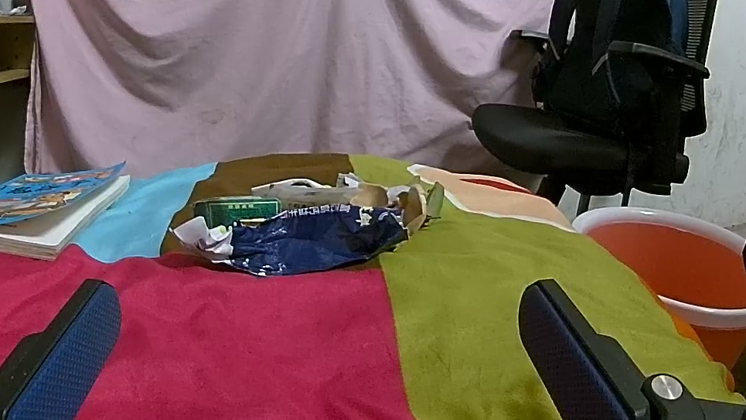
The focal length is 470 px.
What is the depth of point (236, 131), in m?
1.200
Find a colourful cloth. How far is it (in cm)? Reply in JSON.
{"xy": [236, 385], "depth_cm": 18.1}
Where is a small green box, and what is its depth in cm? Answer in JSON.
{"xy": [236, 211], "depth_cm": 30.1}
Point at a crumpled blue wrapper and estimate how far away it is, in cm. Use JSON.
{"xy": [321, 242], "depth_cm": 29.4}
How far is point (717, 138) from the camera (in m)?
1.425
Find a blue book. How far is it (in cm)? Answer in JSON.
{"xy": [27, 211], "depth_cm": 33.6}
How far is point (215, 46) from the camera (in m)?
1.136
